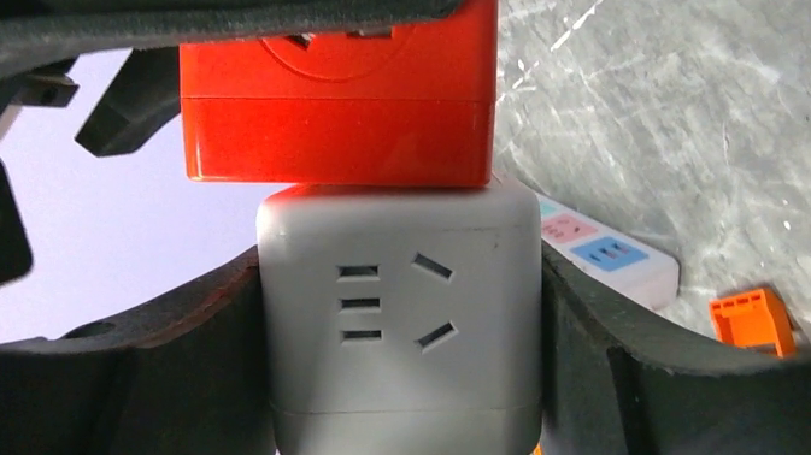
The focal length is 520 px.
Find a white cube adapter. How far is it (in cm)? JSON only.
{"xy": [401, 269], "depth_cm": 9.8}
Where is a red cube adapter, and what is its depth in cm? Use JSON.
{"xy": [323, 108], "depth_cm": 9.4}
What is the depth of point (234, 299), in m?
0.095
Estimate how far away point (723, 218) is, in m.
0.267
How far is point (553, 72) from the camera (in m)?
0.356
